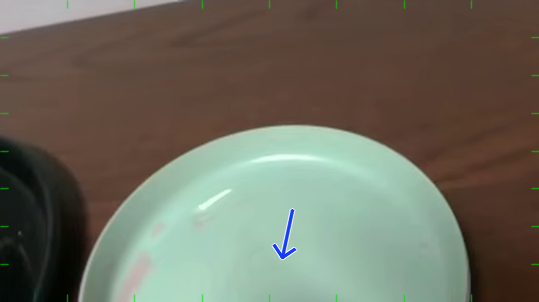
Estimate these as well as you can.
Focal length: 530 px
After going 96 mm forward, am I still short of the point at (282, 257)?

Yes.

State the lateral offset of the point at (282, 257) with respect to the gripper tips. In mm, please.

2 to the right

